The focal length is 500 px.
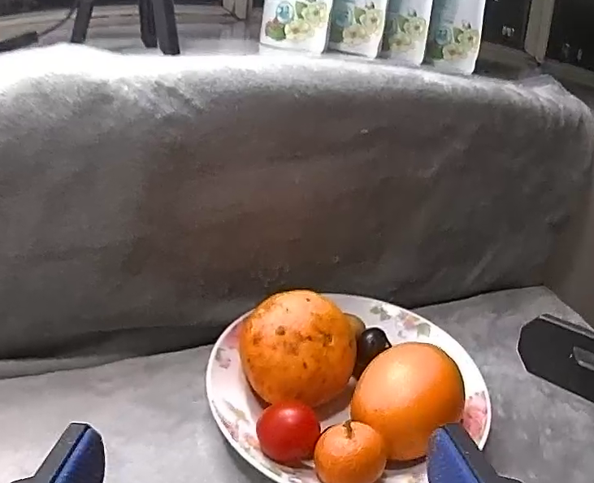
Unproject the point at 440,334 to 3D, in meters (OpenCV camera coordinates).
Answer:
(0.104, 0.065, 0.344)

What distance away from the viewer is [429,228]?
0.400 metres

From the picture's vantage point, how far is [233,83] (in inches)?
11.36

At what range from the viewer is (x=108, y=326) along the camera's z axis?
0.318m

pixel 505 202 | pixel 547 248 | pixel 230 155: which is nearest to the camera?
pixel 230 155

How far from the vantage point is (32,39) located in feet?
1.261

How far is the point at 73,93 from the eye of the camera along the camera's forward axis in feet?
0.827

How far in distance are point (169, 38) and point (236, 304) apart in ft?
0.680

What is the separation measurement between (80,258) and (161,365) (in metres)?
0.095

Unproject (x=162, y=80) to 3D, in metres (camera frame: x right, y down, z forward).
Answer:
(-0.076, -0.095, 0.274)

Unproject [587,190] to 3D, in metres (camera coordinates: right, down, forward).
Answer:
(0.308, -0.061, 0.467)

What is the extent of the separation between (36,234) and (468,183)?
320mm

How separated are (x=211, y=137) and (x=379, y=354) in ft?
0.526

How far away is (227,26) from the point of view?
0.973 meters

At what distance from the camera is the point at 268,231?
335 millimetres

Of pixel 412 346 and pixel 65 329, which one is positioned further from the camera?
pixel 65 329

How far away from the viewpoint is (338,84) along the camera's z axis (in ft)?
1.035

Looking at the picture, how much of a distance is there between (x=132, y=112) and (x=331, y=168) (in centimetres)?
13.7

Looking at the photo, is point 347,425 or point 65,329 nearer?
point 347,425

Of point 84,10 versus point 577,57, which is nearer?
point 84,10

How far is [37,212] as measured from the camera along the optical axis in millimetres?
261

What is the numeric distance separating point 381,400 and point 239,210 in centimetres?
14.7

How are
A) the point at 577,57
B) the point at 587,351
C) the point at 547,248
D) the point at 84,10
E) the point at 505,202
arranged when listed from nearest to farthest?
1. the point at 587,351
2. the point at 84,10
3. the point at 505,202
4. the point at 547,248
5. the point at 577,57
